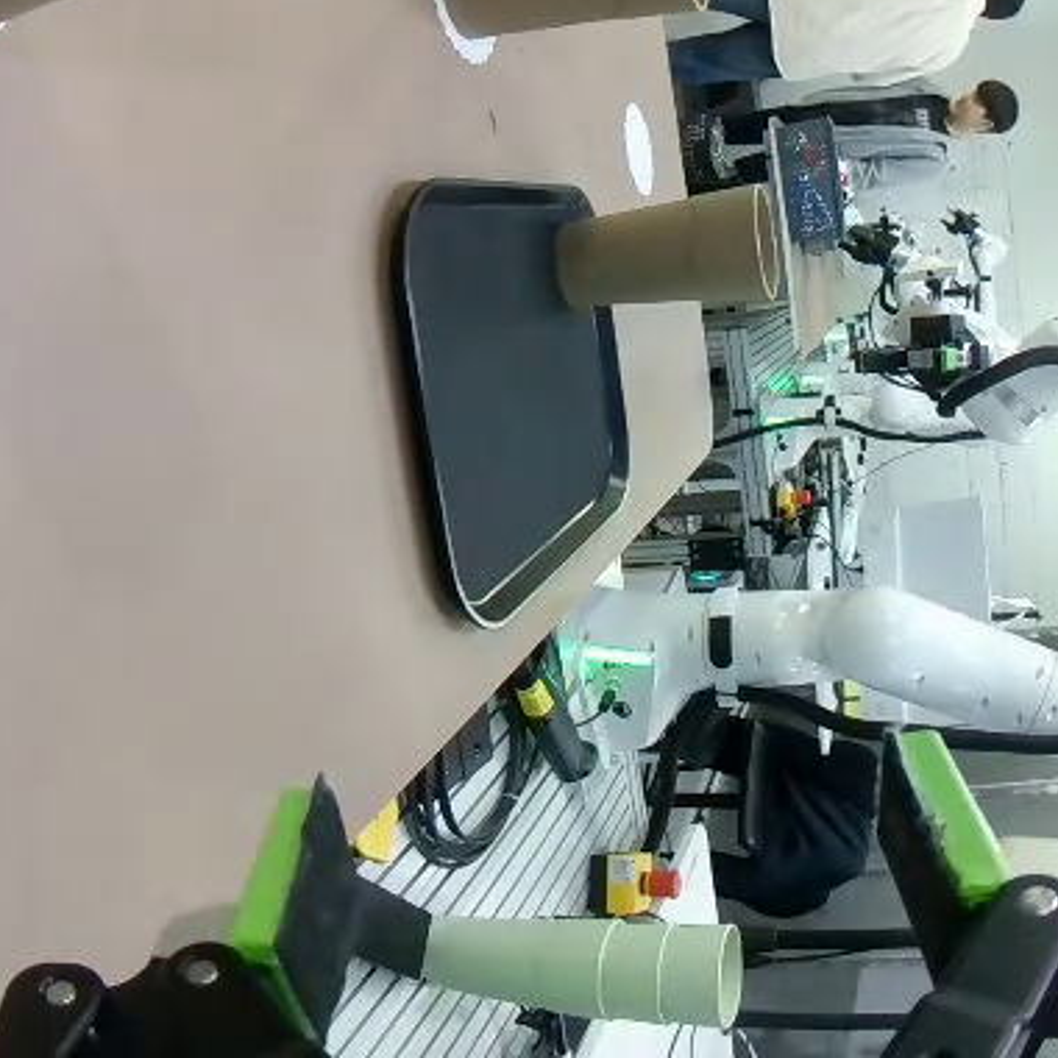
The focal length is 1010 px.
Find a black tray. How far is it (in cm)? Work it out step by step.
Pixel: (513, 377)
Edge pixels: (486, 183), (539, 580)
Size in pixels = √((539 - 486)² + (580 - 183)²) = 401 px
Real size ≈ 25.7 cm
Distance = focal length × real size / size in pixels = 1010 × 25.7 / 401 = 64.7 cm
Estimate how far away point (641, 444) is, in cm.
93.8
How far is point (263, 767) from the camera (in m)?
0.379
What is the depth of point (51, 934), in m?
0.256
